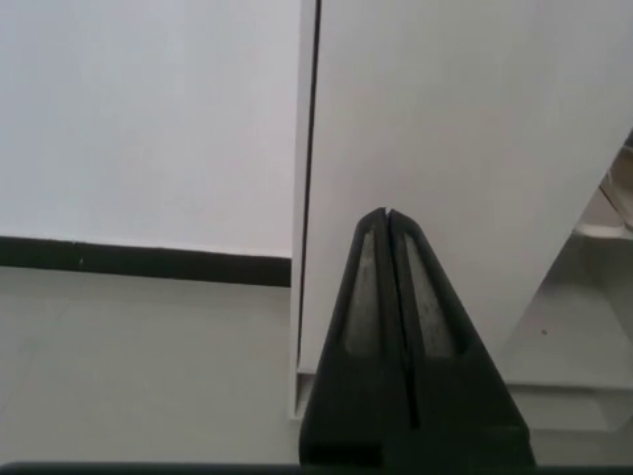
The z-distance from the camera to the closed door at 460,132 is 33.7 centimetres.
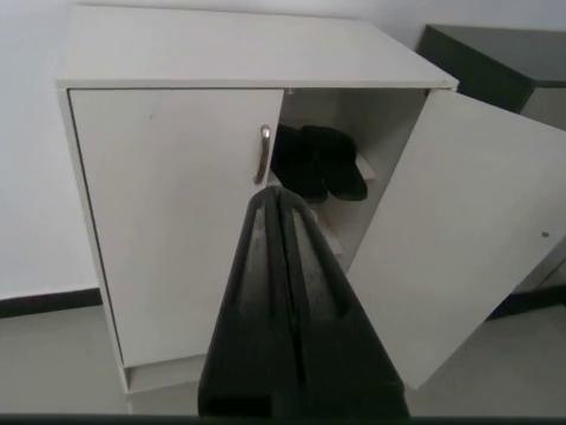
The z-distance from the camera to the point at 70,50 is 46.5 centimetres.
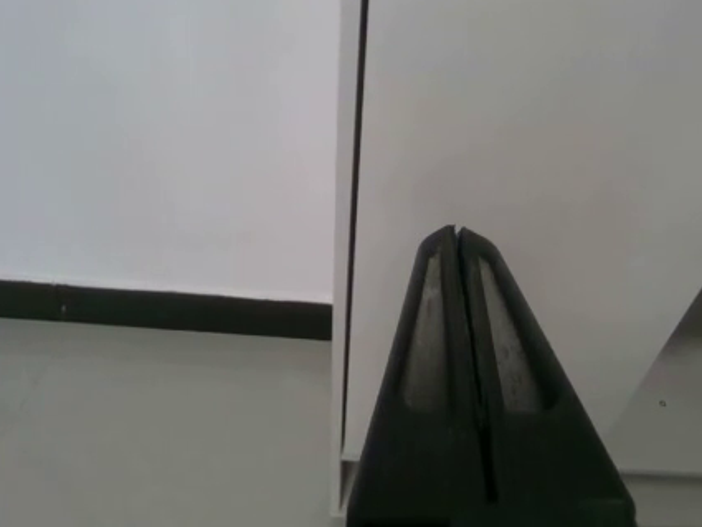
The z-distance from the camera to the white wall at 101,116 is 67.0 centimetres.
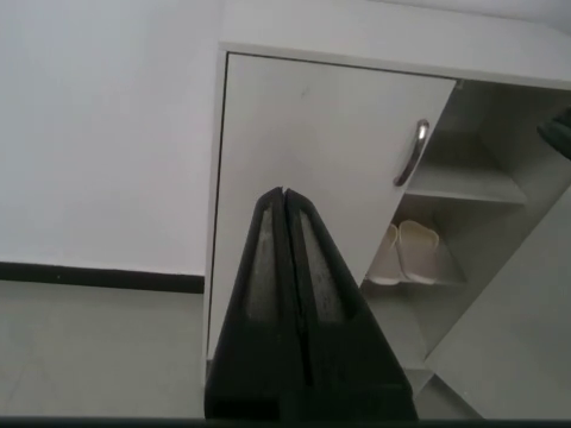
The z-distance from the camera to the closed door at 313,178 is 53.8 centimetres.
